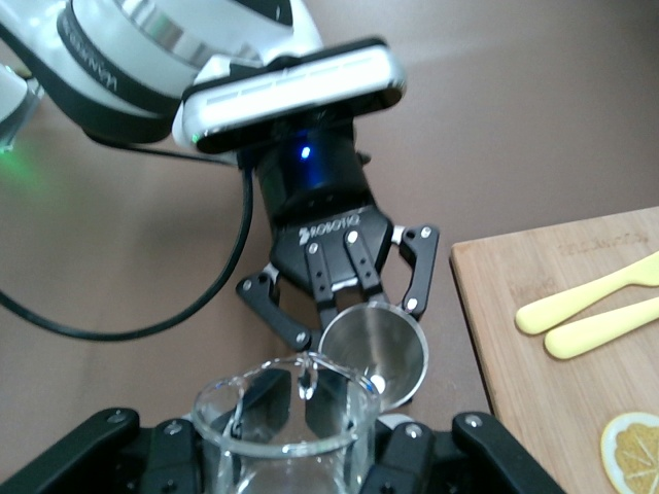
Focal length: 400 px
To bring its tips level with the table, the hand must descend 16.8 cm.
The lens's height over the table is 33.4 cm.
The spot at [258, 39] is 21.5 cm above the table.
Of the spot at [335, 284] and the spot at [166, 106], the spot at [166, 106] is higher.
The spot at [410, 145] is 0.0 cm above the table.
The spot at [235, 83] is 22.7 cm above the table.
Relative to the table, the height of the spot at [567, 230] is 1.8 cm.
